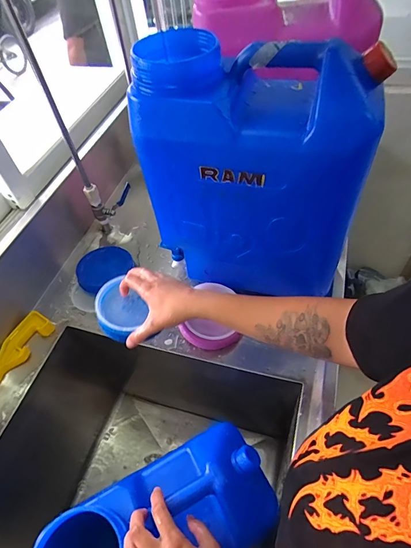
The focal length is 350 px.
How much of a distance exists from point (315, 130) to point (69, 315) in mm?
557

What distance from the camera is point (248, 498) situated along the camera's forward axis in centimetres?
49.7

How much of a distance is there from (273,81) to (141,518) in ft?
1.933

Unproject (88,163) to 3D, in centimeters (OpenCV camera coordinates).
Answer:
(-32.3, -30.4, 95.7)

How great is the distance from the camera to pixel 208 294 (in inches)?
20.08

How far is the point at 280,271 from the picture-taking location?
58.3 centimetres

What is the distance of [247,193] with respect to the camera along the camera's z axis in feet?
1.549

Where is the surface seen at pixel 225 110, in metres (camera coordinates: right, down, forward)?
(0.025, -0.198, 0.421)

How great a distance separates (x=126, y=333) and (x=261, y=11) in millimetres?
572

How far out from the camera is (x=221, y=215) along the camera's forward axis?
51.6 cm

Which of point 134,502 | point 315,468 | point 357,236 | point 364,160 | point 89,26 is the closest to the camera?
point 315,468

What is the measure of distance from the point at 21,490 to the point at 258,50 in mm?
928

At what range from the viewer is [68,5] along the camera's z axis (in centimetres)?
152.0

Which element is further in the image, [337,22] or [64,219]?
[64,219]

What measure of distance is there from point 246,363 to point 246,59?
45.5cm

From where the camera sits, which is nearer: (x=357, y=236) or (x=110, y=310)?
(x=110, y=310)

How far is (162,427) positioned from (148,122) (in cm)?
74.4

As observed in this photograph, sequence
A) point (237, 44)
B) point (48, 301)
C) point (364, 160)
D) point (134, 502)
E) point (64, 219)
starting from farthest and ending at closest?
1. point (64, 219)
2. point (48, 301)
3. point (237, 44)
4. point (134, 502)
5. point (364, 160)

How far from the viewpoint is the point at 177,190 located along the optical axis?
1.670 feet

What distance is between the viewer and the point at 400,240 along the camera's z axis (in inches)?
48.91

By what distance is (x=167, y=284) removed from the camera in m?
0.538

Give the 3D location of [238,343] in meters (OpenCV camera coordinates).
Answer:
(0.058, 0.126, 0.623)

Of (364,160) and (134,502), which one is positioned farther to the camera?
(134,502)
